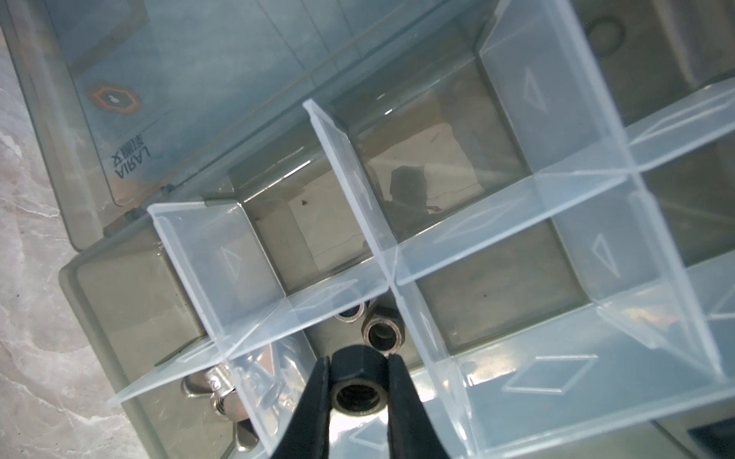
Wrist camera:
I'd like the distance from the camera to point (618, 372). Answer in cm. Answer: 8.9 cm
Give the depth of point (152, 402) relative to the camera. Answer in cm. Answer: 13.3 cm
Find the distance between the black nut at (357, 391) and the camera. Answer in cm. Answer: 8.2 cm
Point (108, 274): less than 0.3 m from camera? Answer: yes
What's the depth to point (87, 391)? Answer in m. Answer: 0.200 m
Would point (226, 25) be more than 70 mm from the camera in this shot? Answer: yes
